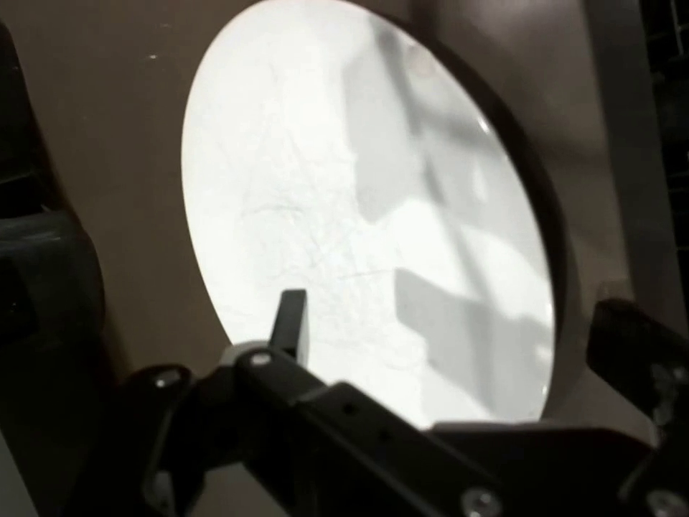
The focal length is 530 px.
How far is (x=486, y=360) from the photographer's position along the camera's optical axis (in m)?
0.177

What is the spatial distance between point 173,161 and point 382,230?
0.178m

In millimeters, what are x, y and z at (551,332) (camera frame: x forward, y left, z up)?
(154, -61, -22)

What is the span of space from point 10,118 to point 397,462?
528 millimetres

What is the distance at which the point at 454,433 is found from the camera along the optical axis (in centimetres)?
9.5

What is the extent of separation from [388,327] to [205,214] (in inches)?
4.71

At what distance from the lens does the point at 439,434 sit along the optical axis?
9.5 cm

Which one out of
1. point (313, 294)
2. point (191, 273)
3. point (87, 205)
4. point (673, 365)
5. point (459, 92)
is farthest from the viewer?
point (87, 205)

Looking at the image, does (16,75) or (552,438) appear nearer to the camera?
(552,438)

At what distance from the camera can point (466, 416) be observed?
0.193 metres

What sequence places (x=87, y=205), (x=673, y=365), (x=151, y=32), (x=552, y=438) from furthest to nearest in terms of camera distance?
(x=87, y=205) → (x=151, y=32) → (x=673, y=365) → (x=552, y=438)

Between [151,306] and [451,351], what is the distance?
0.307 metres

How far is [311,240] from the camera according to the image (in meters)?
0.225

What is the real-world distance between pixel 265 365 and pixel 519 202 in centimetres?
8.5

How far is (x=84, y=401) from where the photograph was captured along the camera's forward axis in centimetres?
59.9

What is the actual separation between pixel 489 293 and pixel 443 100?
6.2 cm

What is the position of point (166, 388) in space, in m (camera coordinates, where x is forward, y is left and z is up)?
(0.104, 0.035, -0.025)

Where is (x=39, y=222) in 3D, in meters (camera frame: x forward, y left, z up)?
(0.468, 0.267, 0.032)

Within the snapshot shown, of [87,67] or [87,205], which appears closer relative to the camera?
[87,67]

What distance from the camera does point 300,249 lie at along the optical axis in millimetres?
232

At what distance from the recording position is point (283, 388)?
0.104m

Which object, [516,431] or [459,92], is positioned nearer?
[516,431]

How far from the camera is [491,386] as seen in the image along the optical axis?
0.179 m
